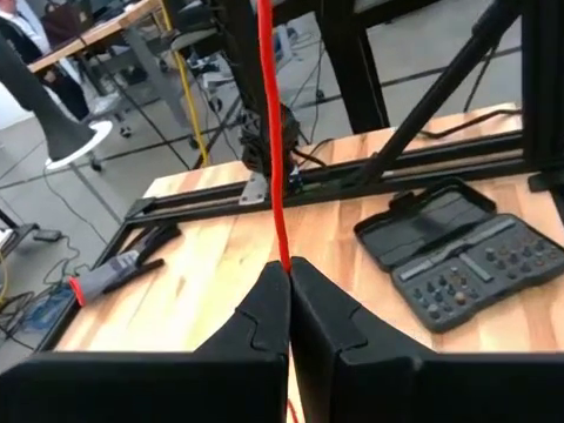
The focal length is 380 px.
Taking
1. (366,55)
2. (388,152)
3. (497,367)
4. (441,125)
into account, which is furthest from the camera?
(366,55)

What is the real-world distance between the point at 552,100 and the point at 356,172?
0.829 feet

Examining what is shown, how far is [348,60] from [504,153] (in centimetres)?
48.7

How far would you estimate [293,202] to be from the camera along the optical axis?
0.65m

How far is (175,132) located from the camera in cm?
327.1

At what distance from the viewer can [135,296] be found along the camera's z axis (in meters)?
0.64

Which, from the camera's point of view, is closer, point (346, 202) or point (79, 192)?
point (346, 202)

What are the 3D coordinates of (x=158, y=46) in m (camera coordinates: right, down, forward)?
(-0.939, -1.248, 2.803)

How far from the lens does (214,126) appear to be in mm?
3034

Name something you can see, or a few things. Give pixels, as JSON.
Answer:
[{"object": "red cord", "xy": [282, 244]}]

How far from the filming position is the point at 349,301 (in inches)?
3.15

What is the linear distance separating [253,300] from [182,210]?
28.13 inches

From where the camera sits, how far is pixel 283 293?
0.08 metres

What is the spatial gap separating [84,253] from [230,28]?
7.767 feet

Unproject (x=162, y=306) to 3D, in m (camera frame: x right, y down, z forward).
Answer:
(-0.191, 0.152, 0.593)

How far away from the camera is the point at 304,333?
0.261 ft

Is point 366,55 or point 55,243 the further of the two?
point 55,243

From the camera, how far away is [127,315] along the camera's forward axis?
60.7 cm
